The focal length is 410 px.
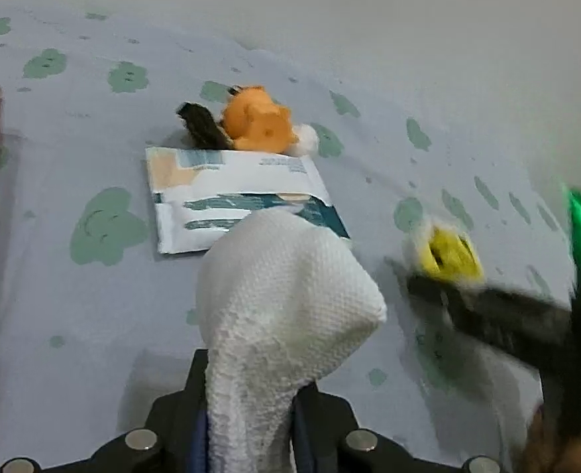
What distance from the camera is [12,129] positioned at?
263mm

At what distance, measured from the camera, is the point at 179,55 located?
44.2cm

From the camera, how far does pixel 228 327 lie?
0.093 metres

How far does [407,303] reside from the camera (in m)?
0.305

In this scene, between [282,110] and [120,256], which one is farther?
[282,110]

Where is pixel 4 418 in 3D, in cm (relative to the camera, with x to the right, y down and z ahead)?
(-12.6, 8.2, 13.6)

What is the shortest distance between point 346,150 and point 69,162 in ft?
0.913

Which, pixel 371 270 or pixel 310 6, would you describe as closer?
pixel 371 270

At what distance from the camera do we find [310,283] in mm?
95

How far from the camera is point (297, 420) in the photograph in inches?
3.45

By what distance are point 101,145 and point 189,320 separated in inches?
6.47

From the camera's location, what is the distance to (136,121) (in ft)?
1.074

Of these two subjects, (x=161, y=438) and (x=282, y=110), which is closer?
(x=161, y=438)

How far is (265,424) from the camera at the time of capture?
92mm

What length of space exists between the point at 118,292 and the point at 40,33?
377 millimetres

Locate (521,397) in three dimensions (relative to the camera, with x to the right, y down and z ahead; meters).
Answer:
(0.204, 0.135, 0.293)

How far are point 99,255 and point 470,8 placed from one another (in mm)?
578
